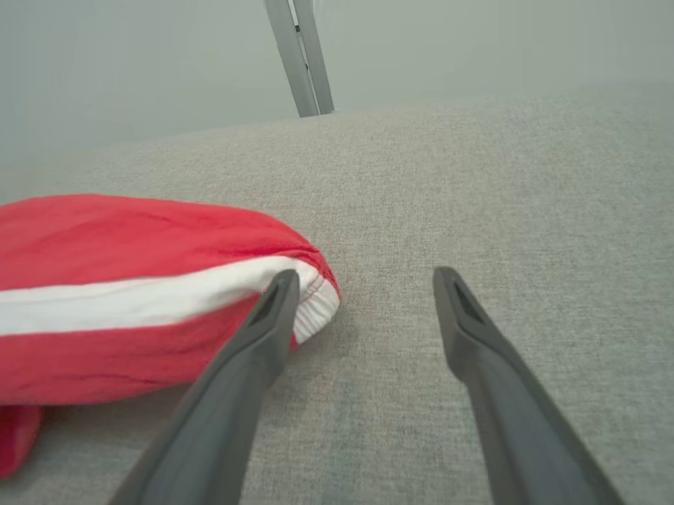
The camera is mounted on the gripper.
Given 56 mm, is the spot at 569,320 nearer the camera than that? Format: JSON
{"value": false}
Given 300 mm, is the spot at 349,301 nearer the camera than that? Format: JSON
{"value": true}
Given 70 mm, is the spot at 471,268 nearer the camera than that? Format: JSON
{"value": false}
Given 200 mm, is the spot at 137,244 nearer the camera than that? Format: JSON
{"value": true}
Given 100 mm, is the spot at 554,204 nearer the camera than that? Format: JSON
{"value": false}
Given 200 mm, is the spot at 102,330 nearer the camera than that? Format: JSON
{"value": true}
